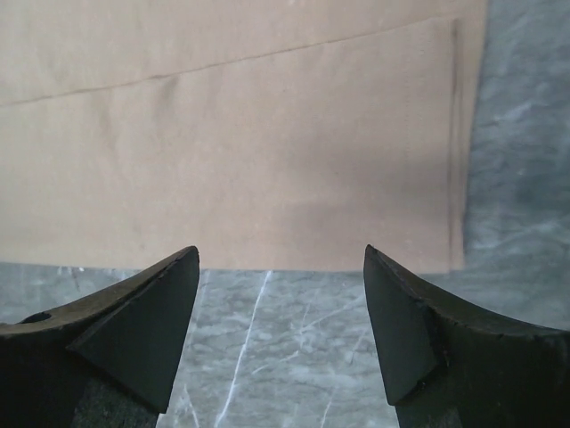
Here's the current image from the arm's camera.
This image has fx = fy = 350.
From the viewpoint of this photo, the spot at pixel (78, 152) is 9.2 in away.
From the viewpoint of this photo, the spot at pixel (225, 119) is 8.1 in away.
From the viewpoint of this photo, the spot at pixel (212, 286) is 9.8 in away.
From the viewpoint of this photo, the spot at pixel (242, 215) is 8.8 in away.
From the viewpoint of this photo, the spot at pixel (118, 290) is 3.8 in away.
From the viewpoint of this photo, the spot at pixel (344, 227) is 8.4 in away.
